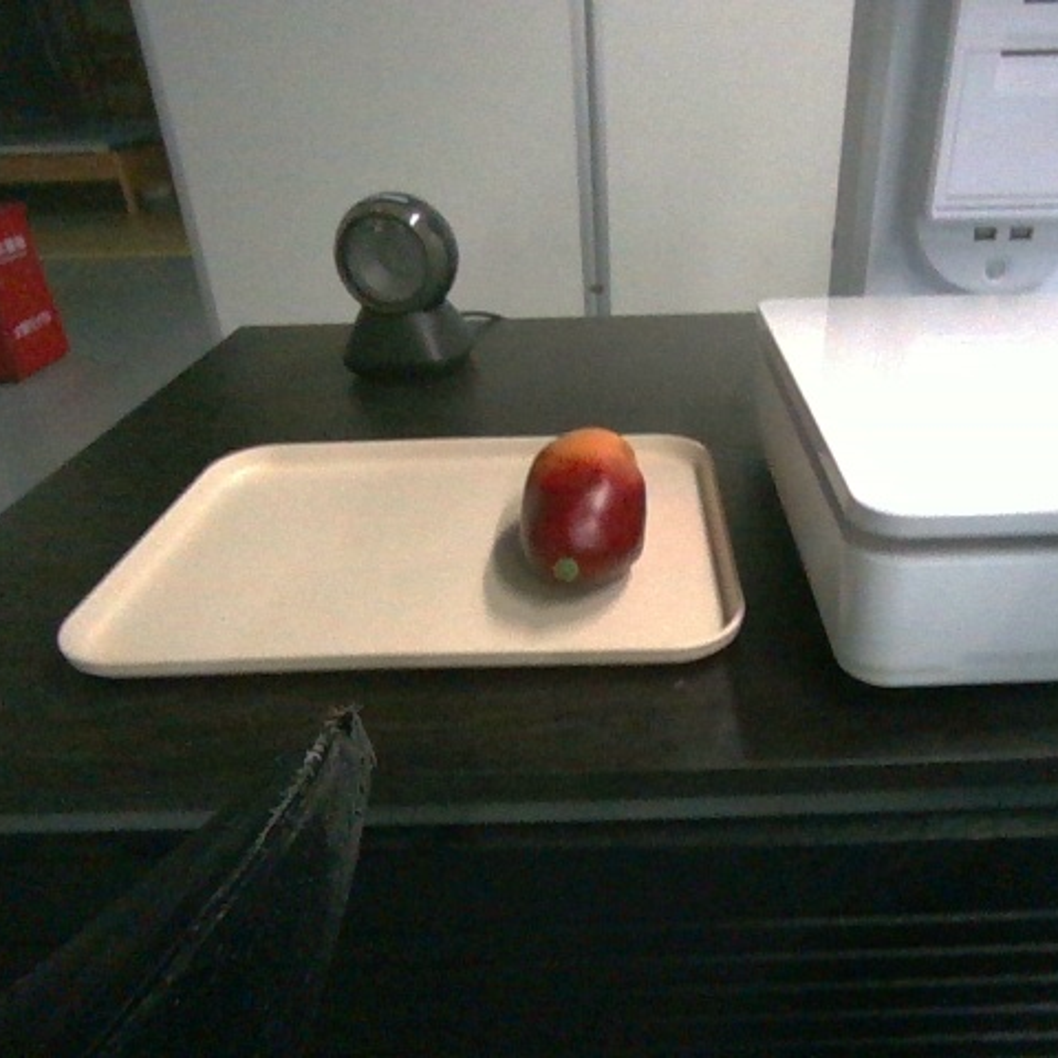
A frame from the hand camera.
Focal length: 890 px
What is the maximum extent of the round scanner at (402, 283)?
~132mm

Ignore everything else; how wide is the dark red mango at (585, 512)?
~59mm

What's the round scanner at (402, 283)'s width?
~85mm

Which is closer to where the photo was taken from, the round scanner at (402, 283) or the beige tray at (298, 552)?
The beige tray

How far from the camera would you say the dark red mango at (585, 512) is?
~400mm

